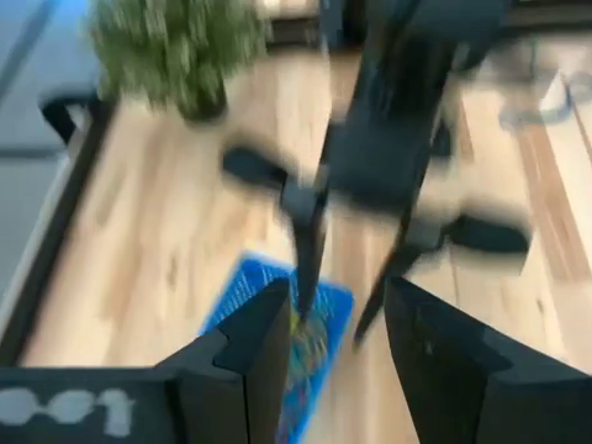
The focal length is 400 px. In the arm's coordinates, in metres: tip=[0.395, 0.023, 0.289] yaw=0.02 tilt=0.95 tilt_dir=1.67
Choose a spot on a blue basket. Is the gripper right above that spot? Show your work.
Blue basket: at (259, 271)
Where the gripper would land: (354, 434)
Offset right in the image ≈ -0.080 m
Offset up in the image ≈ 0.136 m
Image right, in the arm's axes = (cos(yaw), sin(yaw)) = (cos(0.02), sin(0.02)) = (1.000, 0.020)
Image up, in the arm's axes = (-sin(yaw), cos(yaw)) = (-0.020, 1.000)
Move = offset right × image right + offset up × image up = -0.080 × (1.000, 0.020) + 0.136 × (-0.020, 1.000) = (-0.083, 0.134) m
Target = tip + move = (0.395, 0.023) + (-0.083, 0.134) = (0.312, 0.157) m
Length of the move = √((-0.083)² + 0.134²) = 0.158 m
Lined up (within 0.02 m)? 0.158 ≥ 0.02, so no
